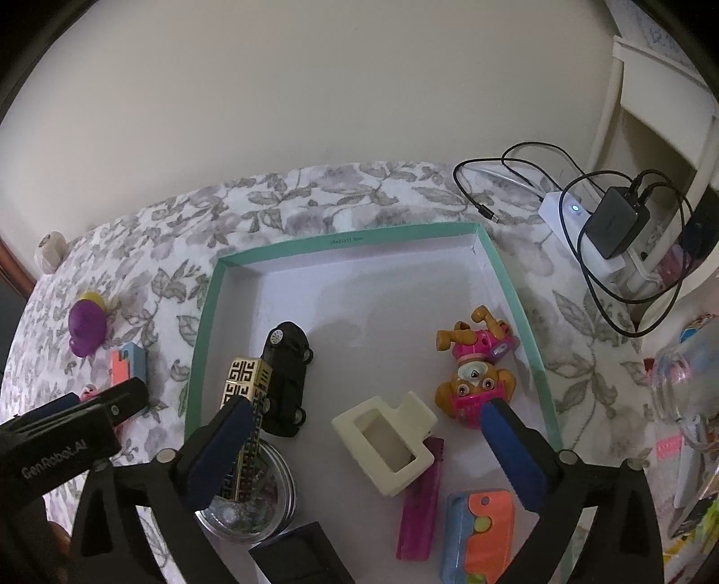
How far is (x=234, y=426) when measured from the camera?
88 mm

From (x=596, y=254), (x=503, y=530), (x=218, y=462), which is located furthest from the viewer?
(x=596, y=254)

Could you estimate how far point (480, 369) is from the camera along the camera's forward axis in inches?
5.55

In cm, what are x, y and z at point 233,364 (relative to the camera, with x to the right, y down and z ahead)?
(-7.3, 2.7, 14.1)

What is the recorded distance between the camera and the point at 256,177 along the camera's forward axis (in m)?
0.337

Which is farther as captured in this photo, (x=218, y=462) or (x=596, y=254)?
(x=596, y=254)

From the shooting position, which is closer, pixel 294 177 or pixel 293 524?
pixel 293 524

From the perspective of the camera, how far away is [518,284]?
0.212 m

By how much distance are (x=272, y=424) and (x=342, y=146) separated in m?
0.360

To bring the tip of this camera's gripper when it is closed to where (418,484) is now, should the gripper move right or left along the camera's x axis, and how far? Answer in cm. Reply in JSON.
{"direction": "right", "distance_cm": 2.9}

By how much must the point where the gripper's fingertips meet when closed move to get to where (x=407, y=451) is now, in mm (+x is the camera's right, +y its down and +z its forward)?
(22, 37, 8)

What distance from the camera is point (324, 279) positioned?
22.5cm

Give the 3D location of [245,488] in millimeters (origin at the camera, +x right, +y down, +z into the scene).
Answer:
(-61, 88, 111)

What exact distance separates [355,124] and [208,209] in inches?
9.08

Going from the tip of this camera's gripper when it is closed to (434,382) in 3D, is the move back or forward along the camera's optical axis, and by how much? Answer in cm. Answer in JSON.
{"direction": "forward", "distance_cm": 4.6}

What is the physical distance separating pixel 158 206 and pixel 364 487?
0.504 metres

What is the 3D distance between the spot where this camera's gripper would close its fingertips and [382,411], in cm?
2.4

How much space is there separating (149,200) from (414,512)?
2.053ft

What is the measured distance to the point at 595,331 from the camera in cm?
18.1

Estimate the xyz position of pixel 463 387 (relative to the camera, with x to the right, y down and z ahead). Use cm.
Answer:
(5.5, 3.9, 14.3)

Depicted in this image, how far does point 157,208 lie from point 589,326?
24.09 inches

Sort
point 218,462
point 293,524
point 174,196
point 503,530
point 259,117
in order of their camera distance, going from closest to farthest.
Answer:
1. point 218,462
2. point 503,530
3. point 293,524
4. point 259,117
5. point 174,196

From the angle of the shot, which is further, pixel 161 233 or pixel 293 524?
pixel 161 233

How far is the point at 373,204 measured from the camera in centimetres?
27.3

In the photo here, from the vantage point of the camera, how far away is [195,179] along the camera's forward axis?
0.364 m

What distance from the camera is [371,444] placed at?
0.137m
